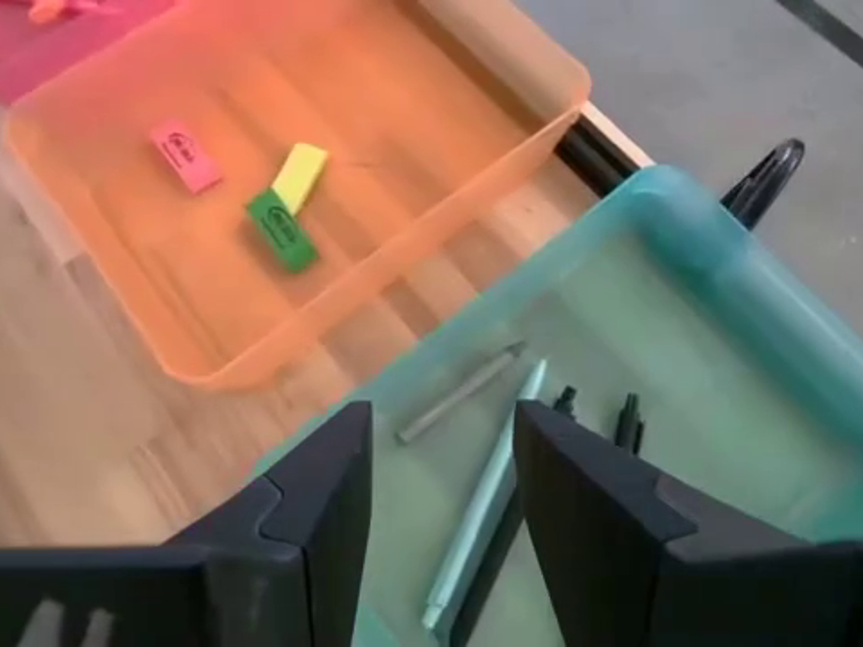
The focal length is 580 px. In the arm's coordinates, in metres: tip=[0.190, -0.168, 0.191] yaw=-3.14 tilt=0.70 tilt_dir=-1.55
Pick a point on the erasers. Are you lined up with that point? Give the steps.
Erasers: pixel (286, 230)
Where the gripper would land if lowered straight down: (423, 493)
Offset right in the picture ≈ -0.077 m
Offset up in the picture ≈ 0.143 m
Picture right, in the arm's axes = (cos(yaw), sin(yaw)) = (cos(-3.14), sin(-3.14)) = (-1.000, -0.002)
Picture up, in the arm's axes = (-sin(yaw), cos(yaw)) = (0.002, -1.000)
Move = offset right × picture right + offset up × picture up = -0.077 × (-1.000, -0.002) + 0.143 × (0.002, -1.000) = (0.077, -0.143) m
Target = tip + move = (0.190, -0.168) + (0.077, -0.143) = (0.267, -0.311) m
Distance to move = √(0.077² + (-0.143)²) = 0.162 m
Lined up (within 0.02 m)? 0.162 ≥ 0.02, so no
